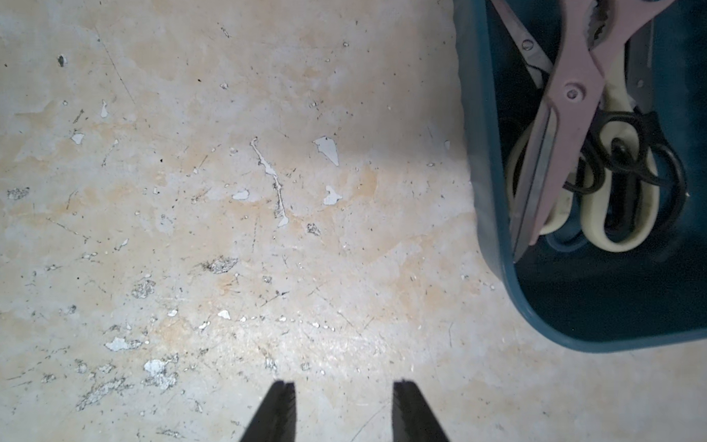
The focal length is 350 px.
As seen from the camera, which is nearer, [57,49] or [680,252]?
[57,49]

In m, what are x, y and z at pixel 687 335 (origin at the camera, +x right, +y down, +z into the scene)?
(0.158, 0.050, 0.175)

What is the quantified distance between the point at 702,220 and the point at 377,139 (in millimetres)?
208

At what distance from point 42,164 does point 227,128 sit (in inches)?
4.87

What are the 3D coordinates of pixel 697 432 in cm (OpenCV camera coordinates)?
(23.8, 13.6, 25.9)

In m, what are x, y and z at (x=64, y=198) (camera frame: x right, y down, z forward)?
(-0.191, -0.014, 0.217)

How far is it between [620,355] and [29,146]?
414 mm

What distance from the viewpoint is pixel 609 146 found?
0.647 feet

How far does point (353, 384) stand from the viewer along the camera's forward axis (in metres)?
0.243

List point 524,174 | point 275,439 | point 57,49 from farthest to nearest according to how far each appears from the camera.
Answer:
point 57,49 > point 524,174 > point 275,439

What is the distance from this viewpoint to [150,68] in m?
0.210

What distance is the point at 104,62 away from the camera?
208 mm

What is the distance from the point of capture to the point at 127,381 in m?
0.234

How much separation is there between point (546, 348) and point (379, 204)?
5.77 inches

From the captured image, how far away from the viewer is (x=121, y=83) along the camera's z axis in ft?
0.689

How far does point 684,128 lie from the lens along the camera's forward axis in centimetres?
22.7

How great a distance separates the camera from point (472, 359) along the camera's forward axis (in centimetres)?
24.5

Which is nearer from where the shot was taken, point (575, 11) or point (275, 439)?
point (275, 439)

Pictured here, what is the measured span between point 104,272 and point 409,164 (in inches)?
8.41

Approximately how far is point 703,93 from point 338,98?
0.222 meters

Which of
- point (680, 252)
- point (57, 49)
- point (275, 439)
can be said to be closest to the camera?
point (275, 439)

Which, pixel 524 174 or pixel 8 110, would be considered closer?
pixel 524 174

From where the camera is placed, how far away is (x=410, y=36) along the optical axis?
21.6 centimetres
